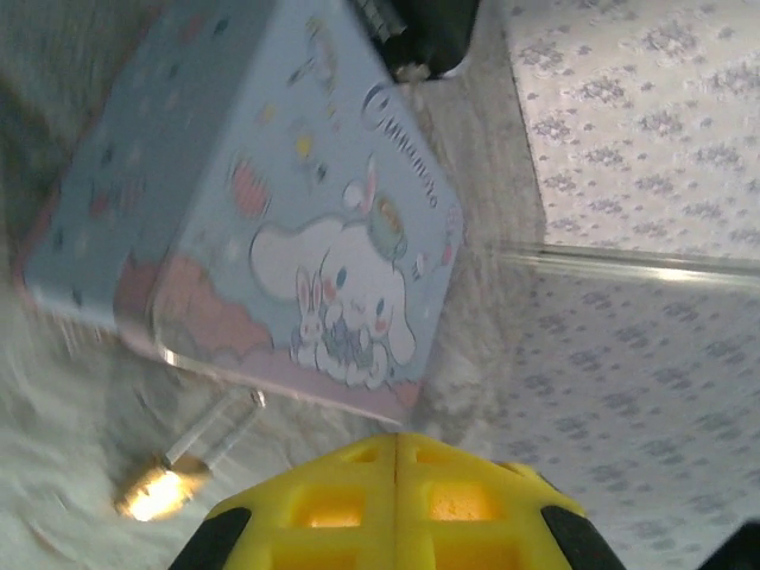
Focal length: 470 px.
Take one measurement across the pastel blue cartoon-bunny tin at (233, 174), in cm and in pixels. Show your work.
Actual size ≈ 18.6 cm
Opposite edges: (90, 135), (460, 238)
Size in pixels = √((460 - 90)² + (238 - 135)²) = 384 px
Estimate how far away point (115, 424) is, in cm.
18.7
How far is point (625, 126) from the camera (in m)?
0.585
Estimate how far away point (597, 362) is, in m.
0.781
